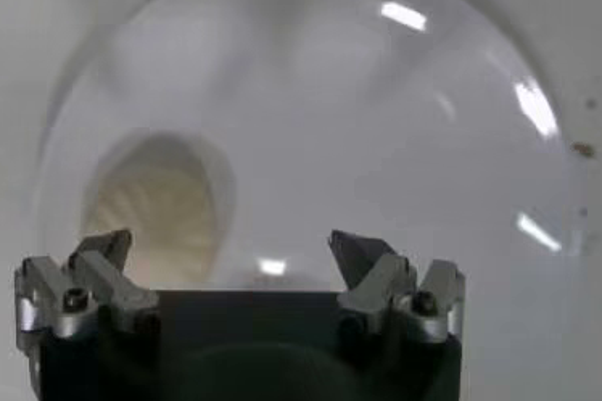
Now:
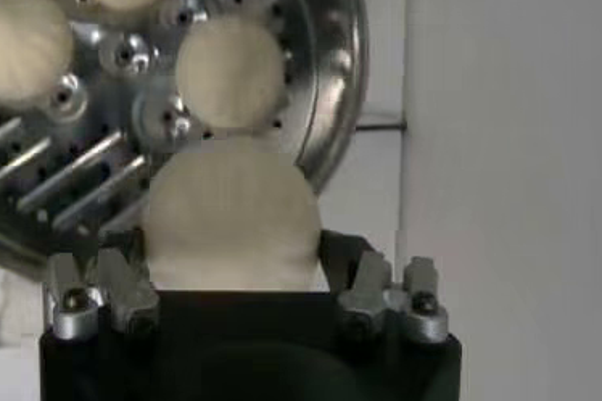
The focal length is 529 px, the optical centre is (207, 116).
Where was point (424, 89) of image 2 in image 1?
out of view
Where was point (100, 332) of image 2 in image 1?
on the gripper
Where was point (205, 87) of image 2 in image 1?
out of view
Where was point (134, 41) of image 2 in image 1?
out of view
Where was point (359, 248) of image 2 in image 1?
on the gripper
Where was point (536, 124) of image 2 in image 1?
out of view
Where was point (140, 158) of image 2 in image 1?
out of view
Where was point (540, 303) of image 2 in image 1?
out of view
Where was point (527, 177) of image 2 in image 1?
out of view
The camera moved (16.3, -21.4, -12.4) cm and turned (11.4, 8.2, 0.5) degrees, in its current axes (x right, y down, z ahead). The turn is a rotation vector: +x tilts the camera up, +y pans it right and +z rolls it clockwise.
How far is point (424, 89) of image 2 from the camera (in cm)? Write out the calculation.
Same point in image 1: out of view, so can't triangulate
Depth by eye ≈ 53.6 cm
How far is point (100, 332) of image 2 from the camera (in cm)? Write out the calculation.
Same point in image 1: it moves with the camera, so can't triangulate
Depth by eye ≈ 14.5 cm
